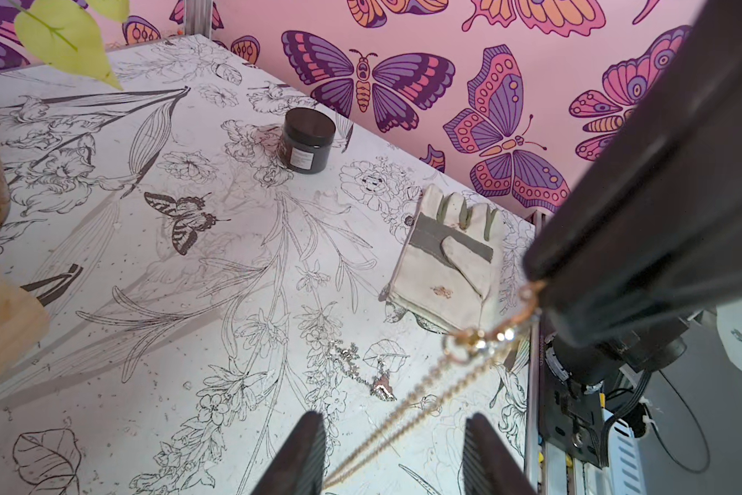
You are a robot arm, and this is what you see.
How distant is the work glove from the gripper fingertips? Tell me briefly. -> I estimate 41.8 cm.
